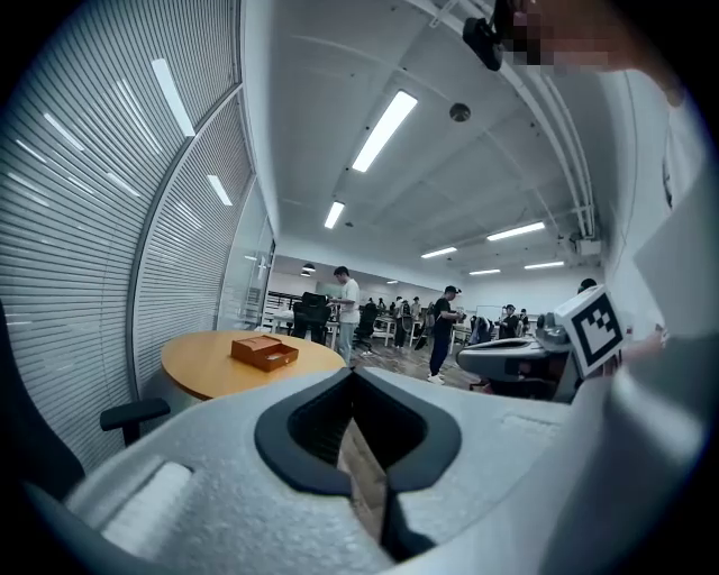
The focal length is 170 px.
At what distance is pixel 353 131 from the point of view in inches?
83.66

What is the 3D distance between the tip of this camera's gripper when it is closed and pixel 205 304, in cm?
168.9

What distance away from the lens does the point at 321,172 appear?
3.109m

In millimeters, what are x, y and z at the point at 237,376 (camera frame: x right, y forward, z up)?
(-470, 545, -362)

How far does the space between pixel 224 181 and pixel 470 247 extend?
252.26 inches

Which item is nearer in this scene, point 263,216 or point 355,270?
point 263,216

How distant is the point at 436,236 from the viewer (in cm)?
520.8

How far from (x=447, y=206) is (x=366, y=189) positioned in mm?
1984

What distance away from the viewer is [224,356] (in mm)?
680

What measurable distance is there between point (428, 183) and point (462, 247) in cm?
316.6

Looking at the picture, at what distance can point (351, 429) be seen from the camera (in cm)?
136.6

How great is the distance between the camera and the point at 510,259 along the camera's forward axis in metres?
4.902

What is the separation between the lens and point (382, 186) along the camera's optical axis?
3428 mm

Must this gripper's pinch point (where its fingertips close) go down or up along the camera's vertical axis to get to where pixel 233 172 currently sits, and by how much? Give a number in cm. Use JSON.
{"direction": "up", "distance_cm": 103.8}

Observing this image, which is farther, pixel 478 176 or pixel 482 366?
pixel 478 176

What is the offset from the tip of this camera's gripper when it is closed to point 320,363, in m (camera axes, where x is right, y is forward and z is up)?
(-0.210, 0.795, -0.389)

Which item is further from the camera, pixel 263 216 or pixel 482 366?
pixel 263 216

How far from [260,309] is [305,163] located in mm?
3460

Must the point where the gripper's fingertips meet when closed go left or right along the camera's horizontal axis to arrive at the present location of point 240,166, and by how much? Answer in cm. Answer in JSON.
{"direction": "left", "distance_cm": 109.2}

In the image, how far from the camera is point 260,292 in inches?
138.98

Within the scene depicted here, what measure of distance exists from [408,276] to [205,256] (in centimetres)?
576.5

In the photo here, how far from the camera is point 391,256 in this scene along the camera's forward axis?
5789mm

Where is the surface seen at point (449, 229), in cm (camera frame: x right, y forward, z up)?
(280.7, 459.5, 168.6)

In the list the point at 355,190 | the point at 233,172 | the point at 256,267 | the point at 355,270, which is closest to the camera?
the point at 233,172

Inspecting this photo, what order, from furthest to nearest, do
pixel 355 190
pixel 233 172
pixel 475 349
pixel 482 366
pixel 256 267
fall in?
pixel 355 190 → pixel 256 267 → pixel 233 172 → pixel 475 349 → pixel 482 366

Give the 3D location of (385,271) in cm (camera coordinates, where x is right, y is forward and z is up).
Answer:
(100.5, 572.0, 49.4)

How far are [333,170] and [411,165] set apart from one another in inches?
60.42
